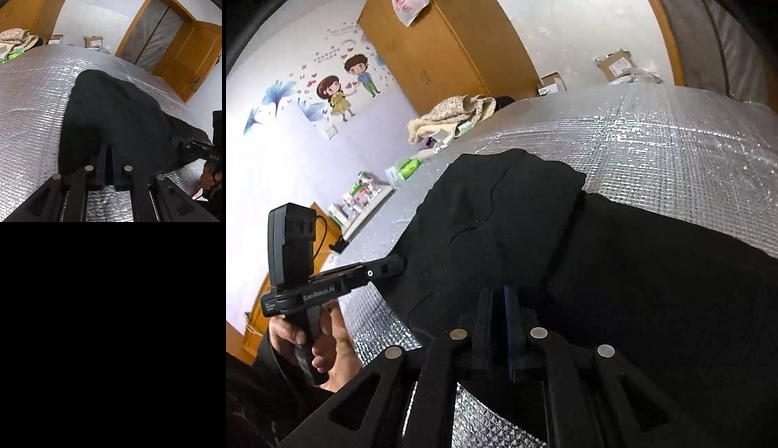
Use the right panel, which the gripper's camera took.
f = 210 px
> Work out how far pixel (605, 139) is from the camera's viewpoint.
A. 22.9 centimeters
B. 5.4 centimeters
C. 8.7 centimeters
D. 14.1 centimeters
A.
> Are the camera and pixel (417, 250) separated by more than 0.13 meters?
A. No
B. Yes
B.
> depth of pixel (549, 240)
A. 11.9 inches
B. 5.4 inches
B.
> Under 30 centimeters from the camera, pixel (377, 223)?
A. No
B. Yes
A.
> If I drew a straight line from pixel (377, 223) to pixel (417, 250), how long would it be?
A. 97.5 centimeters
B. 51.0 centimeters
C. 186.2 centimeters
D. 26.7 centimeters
D.
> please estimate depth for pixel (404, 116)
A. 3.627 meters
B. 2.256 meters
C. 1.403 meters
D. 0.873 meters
C.
